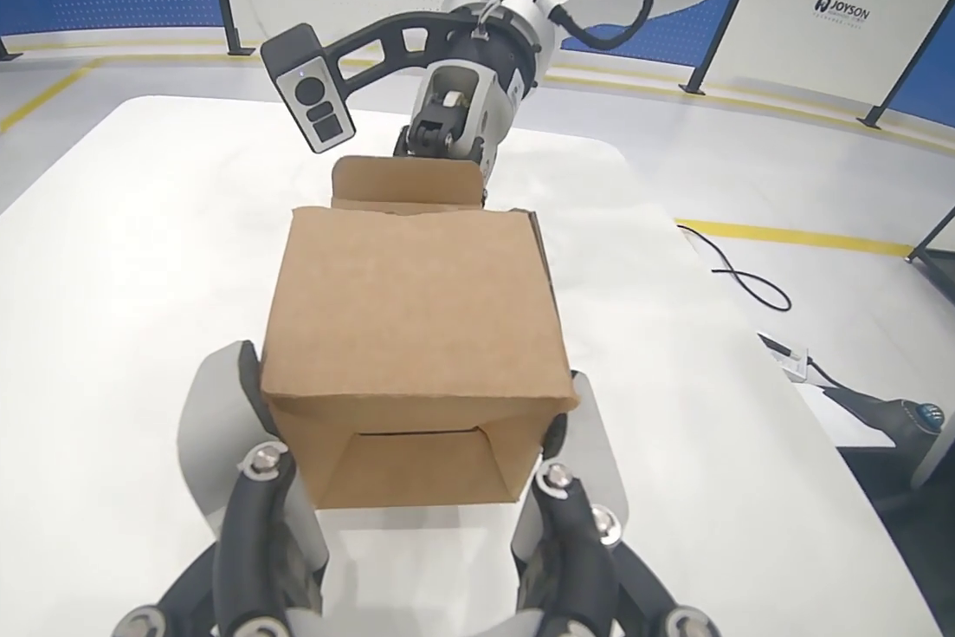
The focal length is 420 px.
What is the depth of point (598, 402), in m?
0.25
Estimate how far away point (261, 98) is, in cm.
203.7
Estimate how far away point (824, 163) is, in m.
2.04
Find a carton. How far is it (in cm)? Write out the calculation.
Location: (416, 317)
Edges: (263, 358), (566, 358)
Size in the image = 566 − 263 = 303 px
Actual size ≈ 7.6 cm
Distance from the camera = focal length × actual size ÷ size in the image = 420 × 7.6 ÷ 303 = 10.5 cm
